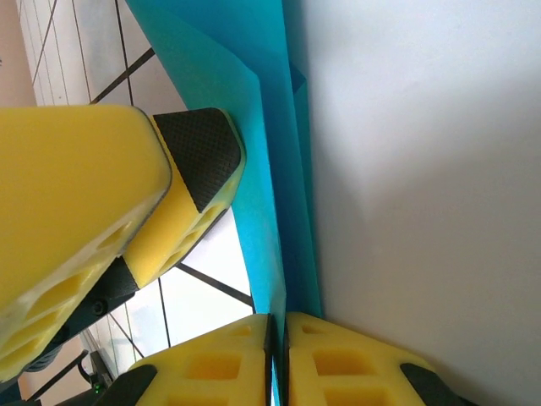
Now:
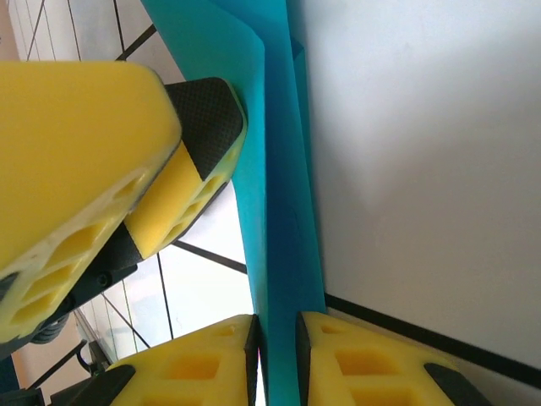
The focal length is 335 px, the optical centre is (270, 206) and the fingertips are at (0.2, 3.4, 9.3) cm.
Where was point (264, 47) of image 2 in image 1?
[259, 82]
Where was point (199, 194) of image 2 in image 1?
[196, 224]
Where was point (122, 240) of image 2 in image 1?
[118, 269]
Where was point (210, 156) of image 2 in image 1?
[208, 188]
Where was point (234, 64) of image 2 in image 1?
[231, 96]
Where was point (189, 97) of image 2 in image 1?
[186, 128]
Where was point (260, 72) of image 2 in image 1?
[257, 105]
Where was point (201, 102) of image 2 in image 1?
[198, 133]
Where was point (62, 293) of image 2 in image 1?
[49, 336]
